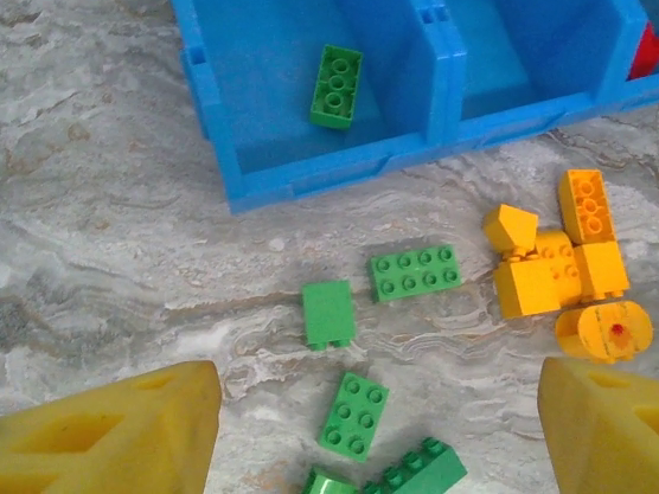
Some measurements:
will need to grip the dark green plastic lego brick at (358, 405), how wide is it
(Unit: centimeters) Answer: It's about 3.1 cm across.
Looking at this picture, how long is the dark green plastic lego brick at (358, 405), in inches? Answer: It's 1.9 in long.
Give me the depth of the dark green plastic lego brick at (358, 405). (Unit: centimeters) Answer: Looks like 30.2 cm.
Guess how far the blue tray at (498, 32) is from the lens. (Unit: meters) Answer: Roughly 0.443 m.
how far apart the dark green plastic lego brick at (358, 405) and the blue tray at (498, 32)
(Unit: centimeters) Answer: ~35.4 cm
